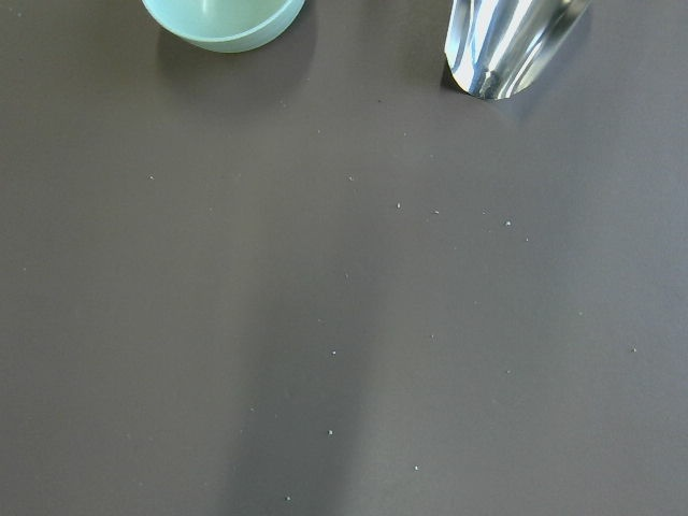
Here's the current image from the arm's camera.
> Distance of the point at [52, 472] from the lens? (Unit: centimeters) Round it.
40 cm
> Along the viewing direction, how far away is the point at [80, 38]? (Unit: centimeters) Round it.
43 cm
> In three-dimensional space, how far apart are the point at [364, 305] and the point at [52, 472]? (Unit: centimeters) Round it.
29 cm
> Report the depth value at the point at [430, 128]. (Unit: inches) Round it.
15 in
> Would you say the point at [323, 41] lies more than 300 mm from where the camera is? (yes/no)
yes
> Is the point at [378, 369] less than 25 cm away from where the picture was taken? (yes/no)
no
